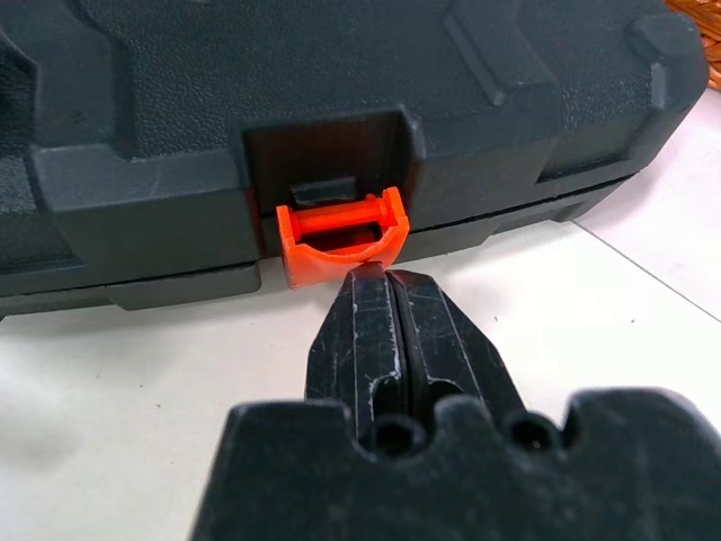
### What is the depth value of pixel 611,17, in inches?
5.0 inches

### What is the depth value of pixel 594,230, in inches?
6.6 inches

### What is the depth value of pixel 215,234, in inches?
3.9 inches

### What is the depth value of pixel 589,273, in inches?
6.2 inches

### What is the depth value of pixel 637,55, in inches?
4.8 inches

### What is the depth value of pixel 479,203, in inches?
4.7 inches

